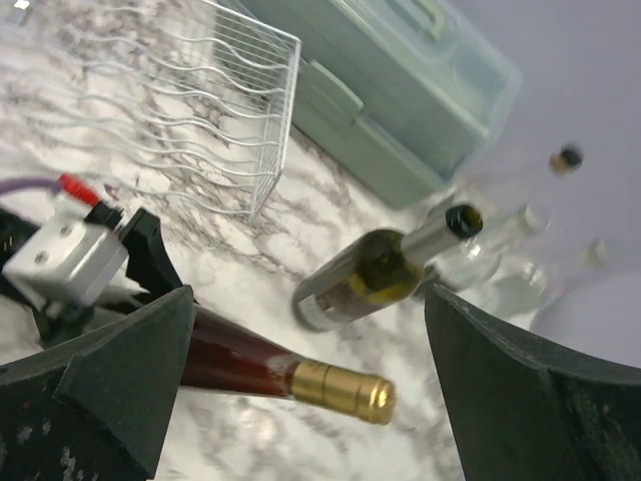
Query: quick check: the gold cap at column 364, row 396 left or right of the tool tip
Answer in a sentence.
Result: The lateral correction needed for the gold cap at column 364, row 396 is to the right.
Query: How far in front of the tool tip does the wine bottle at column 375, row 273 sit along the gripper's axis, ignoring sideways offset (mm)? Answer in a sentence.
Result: Only counting the approach direction, the wine bottle at column 375, row 273 is forward of the fingertip plane by 131mm.
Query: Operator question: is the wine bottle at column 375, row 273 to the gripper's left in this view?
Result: no
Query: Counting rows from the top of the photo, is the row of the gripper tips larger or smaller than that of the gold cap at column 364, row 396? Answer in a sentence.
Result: The row number is smaller for the gripper tips.
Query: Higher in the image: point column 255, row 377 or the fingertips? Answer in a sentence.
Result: In the image, the fingertips appear higher than point column 255, row 377.
